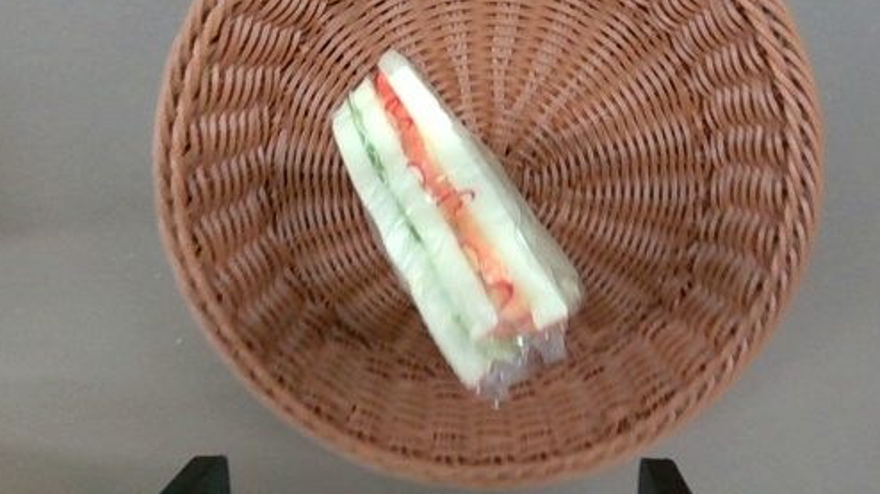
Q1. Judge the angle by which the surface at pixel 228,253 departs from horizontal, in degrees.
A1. 60

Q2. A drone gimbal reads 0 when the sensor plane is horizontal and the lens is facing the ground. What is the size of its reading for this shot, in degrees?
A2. 17

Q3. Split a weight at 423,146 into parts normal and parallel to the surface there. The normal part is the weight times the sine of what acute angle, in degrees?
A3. 48

